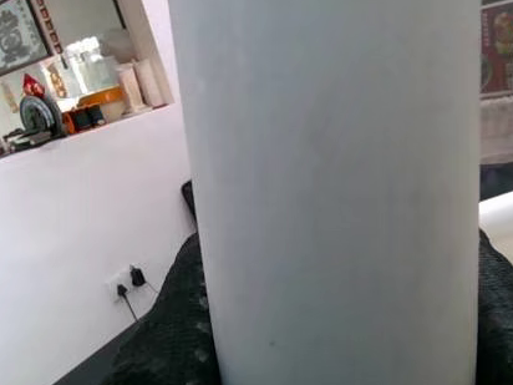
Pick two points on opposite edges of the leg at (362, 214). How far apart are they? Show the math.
True size ≈ 3.3 cm
Edges: (199, 214), (477, 214)
Size in pixels = 477 − 199 = 278 px
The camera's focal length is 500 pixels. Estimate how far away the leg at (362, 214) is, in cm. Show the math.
Depth = focal length × true size ÷ size in pixels = 500 × 3.3 ÷ 278 = 5.9 cm
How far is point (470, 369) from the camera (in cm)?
6.0
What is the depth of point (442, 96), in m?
0.06
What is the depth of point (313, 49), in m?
0.06
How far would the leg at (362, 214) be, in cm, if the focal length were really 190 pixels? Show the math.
Depth = focal length × true size ÷ size in pixels = 190 × 3.3 ÷ 278 = 2.3 cm
